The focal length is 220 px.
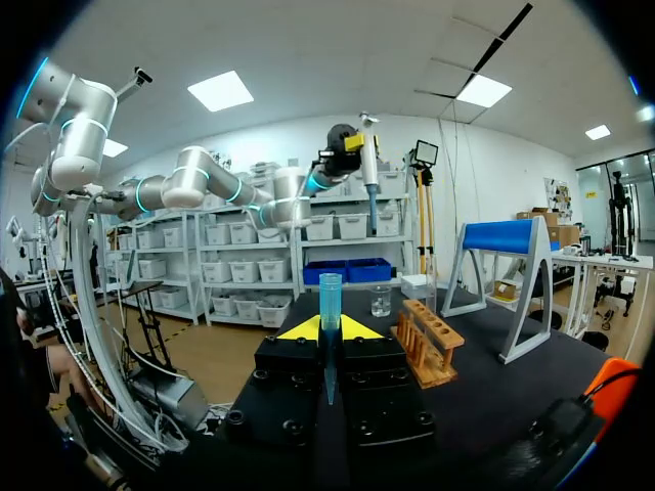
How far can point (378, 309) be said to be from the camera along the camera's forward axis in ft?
2.040

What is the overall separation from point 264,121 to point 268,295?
2322 millimetres

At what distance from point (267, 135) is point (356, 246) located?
6.302 feet

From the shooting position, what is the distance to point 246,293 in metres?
2.449

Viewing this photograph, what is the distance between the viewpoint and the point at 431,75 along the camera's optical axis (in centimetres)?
161.9

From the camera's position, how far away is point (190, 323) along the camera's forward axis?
7.049 ft

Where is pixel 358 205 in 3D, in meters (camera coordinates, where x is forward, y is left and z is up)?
(2.443, -0.306, 0.390)

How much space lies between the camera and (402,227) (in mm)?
2406

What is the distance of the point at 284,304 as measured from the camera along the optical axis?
86.79 inches

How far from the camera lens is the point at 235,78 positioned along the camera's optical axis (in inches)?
60.84

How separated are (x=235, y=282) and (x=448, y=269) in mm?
2644

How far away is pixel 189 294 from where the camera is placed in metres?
2.134

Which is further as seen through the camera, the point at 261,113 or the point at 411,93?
the point at 261,113

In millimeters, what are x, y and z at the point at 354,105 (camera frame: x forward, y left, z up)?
(2387, -291, 1711)

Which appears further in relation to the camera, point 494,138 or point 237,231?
point 494,138

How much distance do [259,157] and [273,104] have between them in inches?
29.05

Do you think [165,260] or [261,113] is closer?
[261,113]

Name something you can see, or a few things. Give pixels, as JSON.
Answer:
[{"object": "rack", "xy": [430, 343]}]
